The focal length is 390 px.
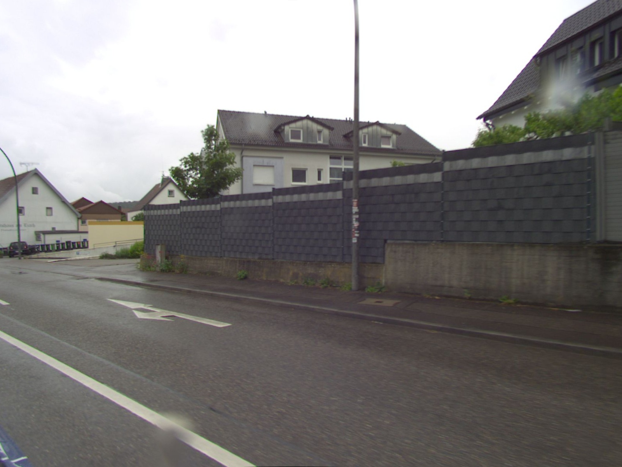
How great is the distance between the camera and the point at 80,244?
49.2 m

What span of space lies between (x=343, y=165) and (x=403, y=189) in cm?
1951

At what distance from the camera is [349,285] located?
9.52 m

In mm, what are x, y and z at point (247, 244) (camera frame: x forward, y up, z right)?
(12158, -332, -2006)

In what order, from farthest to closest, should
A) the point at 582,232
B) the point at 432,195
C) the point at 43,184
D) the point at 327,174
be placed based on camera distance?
the point at 43,184
the point at 327,174
the point at 432,195
the point at 582,232

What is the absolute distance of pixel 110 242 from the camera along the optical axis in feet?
119

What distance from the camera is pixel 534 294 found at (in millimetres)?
7010

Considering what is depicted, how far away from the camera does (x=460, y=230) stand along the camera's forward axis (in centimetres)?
795

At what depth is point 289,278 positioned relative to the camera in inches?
423

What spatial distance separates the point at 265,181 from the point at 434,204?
60.3 ft

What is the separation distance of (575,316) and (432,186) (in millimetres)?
3398

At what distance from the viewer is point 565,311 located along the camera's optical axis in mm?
6717

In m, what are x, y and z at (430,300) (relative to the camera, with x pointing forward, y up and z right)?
(8.11, -1.33, 2.44)

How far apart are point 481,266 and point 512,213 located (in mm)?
1098

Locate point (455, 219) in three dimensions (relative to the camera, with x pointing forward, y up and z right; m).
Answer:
(8.03, 0.28, 2.93)

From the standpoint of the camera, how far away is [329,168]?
90.1 feet

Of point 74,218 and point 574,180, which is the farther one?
point 74,218

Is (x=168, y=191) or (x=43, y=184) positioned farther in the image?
(x=168, y=191)

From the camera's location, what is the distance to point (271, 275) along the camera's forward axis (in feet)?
36.9

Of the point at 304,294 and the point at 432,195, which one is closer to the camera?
the point at 432,195

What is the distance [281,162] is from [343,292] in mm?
17688

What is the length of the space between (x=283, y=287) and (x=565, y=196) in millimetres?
6636

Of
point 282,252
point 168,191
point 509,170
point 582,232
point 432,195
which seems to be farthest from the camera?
point 168,191
